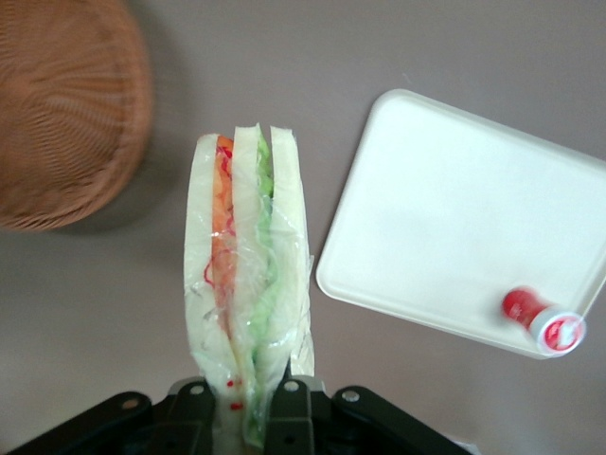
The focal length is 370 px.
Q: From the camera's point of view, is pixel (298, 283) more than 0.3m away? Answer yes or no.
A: no
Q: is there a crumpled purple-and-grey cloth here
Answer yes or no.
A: no
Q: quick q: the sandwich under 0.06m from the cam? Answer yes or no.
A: no
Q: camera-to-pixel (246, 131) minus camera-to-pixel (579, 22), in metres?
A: -0.267
